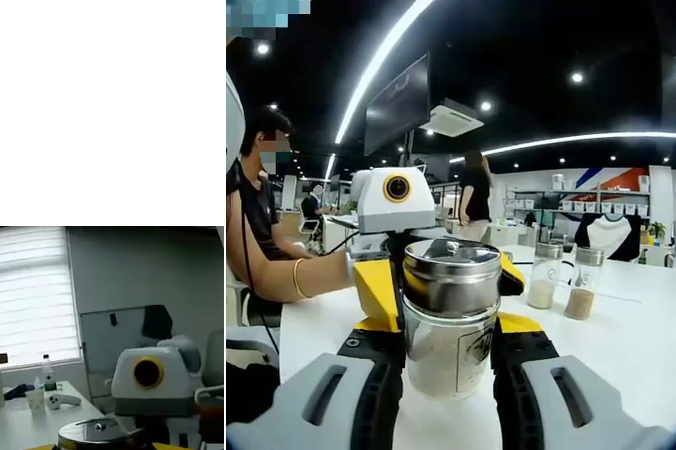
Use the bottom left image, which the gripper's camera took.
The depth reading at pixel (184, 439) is 0.15 m.
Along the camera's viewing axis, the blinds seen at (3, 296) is 2.14 m out.
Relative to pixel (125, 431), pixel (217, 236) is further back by 2.68 m.
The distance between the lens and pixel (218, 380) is 1.27 m.
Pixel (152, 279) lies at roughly 2.43 m from the camera.
